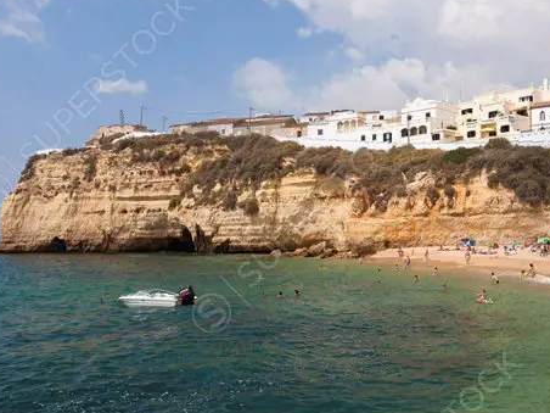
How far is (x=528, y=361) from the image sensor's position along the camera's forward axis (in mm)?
14554

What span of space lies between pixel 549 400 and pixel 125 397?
943cm

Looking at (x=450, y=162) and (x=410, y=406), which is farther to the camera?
(x=450, y=162)

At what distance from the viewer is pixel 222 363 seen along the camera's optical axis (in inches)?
680

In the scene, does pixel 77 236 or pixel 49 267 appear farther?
pixel 77 236

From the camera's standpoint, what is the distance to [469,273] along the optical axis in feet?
126

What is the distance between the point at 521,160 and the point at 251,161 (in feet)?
96.6

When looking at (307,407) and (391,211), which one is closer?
(307,407)

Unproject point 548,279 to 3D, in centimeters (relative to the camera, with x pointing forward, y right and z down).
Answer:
(3217, 1601, 426)

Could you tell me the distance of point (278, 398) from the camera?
13.4 metres

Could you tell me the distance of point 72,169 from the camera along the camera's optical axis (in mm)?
78788

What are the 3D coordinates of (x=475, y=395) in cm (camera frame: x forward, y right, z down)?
(1224, 439, 419)

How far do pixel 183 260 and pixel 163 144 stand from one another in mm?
18200

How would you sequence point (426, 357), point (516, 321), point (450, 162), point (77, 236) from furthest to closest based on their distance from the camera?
point (77, 236) > point (450, 162) > point (516, 321) > point (426, 357)

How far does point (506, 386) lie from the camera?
41.2ft

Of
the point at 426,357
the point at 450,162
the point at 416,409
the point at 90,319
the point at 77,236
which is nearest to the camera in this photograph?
the point at 416,409

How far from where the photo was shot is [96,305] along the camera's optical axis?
30.8 meters

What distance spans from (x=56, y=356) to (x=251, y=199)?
46.1 meters

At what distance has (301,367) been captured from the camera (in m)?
16.2

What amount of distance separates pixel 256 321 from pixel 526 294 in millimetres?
13097

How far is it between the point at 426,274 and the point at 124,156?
46.0 m

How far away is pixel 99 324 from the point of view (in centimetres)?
2513

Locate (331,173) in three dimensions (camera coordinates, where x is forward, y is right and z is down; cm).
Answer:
(6236, 613, -336)
